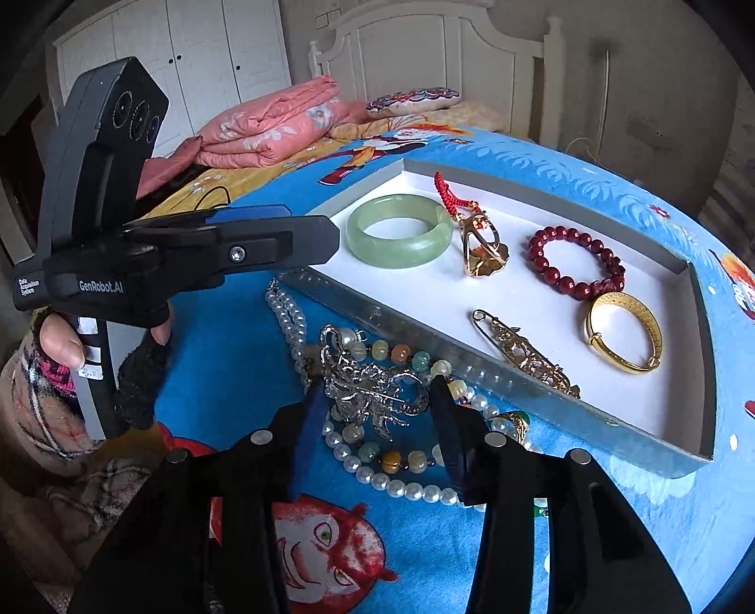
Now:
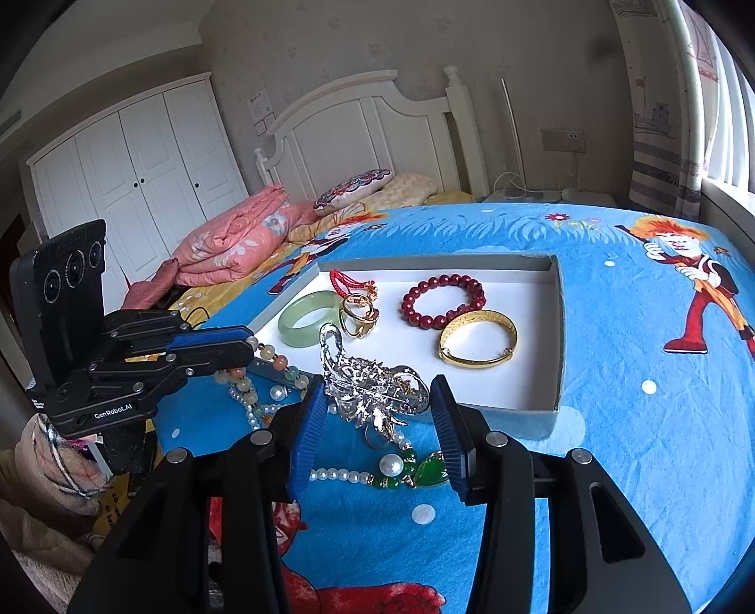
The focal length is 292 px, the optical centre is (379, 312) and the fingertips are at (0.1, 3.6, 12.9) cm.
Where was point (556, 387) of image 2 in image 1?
[703, 427]
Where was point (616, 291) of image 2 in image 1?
[718, 326]
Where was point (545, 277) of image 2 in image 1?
[670, 279]
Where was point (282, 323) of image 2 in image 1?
[355, 224]
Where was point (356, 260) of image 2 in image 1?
[459, 169]
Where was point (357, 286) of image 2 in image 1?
[459, 204]
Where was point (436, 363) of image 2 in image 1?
[579, 347]
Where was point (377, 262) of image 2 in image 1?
[487, 180]
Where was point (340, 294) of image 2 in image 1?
[447, 207]
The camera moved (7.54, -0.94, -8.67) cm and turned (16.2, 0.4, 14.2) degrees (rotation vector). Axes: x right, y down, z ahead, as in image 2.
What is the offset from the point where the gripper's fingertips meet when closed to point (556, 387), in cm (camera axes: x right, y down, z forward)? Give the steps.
In image 1: (703, 427)
Lens distortion: too large to triangulate
Estimated depth ~ 14.3 cm
Right of the camera ~ 10.3 cm
Down from the camera ~ 4.3 cm
Offset = (right, down, depth) - fingertips = (10.3, 4.3, 14.3) - (0.1, 3.6, 12.9) = (10.2, 0.7, 1.4) cm
Is that point where the fingertips would close? no
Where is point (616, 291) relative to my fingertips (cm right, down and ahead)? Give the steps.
In image 1: (718, 326)
Lens distortion: too large to triangulate
Estimated depth ~ 21.0 cm
Right of the camera ~ 22.7 cm
Down from the camera ~ -2.0 cm
Offset = (right, down, depth) - fingertips = (22.7, -2.0, 21.0) - (0.1, 3.6, 12.9) = (22.6, -5.6, 8.1) cm
Is that point where the fingertips would close? no
